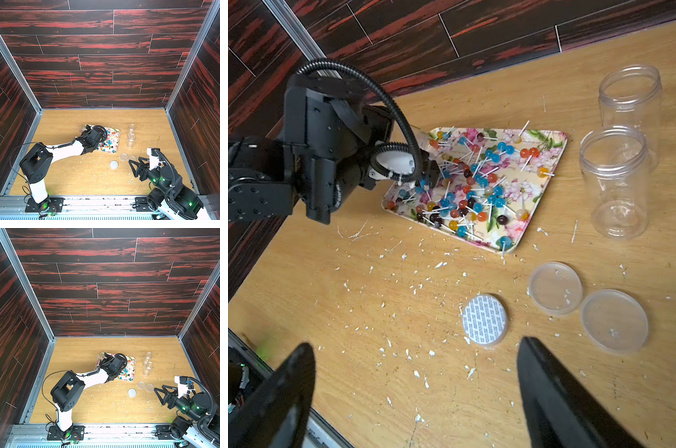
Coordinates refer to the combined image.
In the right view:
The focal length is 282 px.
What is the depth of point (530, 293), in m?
0.332
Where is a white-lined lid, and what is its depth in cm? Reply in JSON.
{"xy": [483, 320], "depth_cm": 33.4}
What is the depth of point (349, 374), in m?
0.396
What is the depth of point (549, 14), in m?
0.553
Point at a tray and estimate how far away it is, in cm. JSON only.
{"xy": [553, 150], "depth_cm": 43.5}
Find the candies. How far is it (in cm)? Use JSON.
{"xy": [474, 190], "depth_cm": 47.1}
